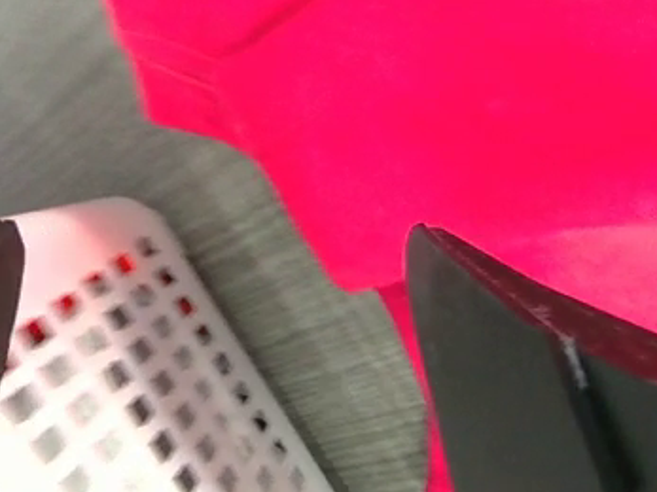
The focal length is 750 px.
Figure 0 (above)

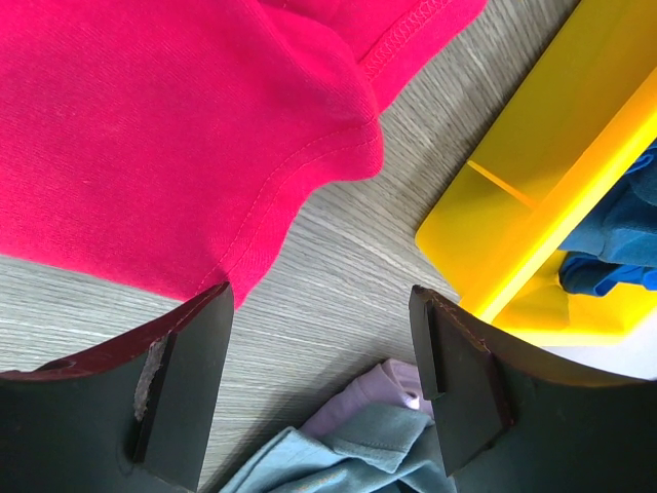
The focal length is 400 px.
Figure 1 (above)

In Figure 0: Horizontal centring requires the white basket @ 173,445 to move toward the right.
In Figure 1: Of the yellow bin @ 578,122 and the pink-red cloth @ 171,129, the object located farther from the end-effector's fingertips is the yellow bin.
